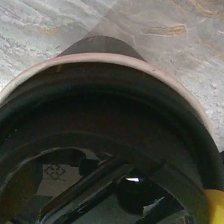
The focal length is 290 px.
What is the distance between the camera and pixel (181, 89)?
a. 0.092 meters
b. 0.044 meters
a
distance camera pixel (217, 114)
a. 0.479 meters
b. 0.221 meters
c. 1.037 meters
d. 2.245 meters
b
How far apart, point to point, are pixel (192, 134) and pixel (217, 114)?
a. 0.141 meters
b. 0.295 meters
a
